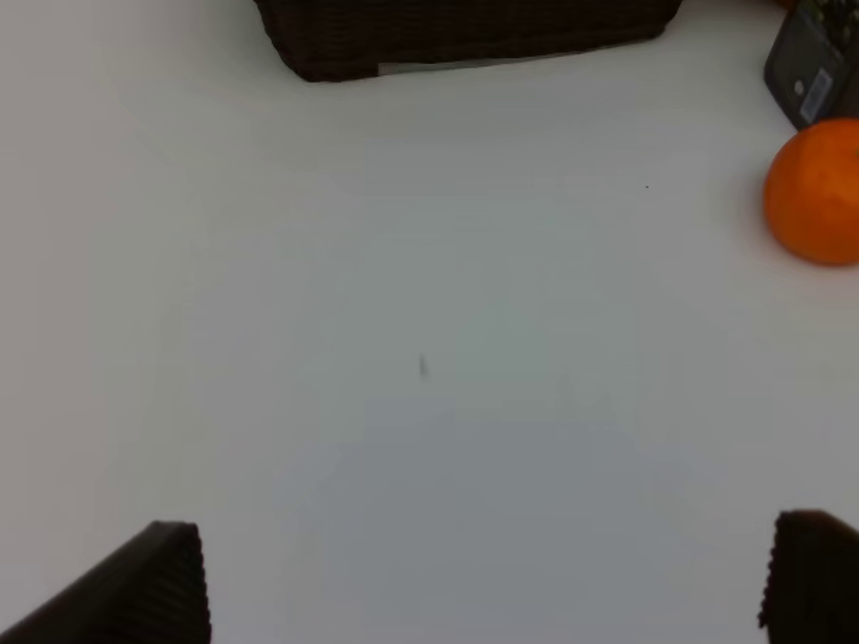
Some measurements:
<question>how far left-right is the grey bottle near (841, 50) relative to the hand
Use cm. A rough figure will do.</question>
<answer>The left/right gap between the gripper fingers and the grey bottle near (841, 50) measures 20 cm right.</answer>
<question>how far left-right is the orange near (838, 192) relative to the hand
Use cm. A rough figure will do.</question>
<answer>The left/right gap between the gripper fingers and the orange near (838, 192) measures 18 cm right.</answer>
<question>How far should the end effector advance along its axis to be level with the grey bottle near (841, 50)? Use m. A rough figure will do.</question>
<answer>Counting only the direction the gripper points, the grey bottle near (841, 50) is ahead of the jaw tips by 0.37 m.</answer>
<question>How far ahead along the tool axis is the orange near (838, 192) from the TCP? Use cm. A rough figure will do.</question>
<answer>Looking down the gripper's axis, the fingertips are behind the orange near (838, 192) by 32 cm.</answer>
